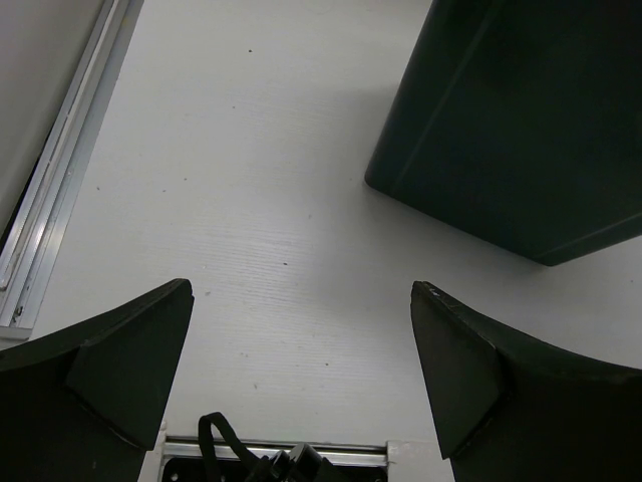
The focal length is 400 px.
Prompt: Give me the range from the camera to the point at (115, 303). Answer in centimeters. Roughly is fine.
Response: Roughly 39 cm.

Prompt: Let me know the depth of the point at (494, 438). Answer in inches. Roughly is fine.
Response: Roughly 3 in.

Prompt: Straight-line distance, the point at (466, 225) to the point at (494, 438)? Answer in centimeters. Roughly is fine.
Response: Roughly 41 cm.

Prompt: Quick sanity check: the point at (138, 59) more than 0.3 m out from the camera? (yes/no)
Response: Yes.

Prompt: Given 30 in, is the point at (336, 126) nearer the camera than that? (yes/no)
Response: Yes.

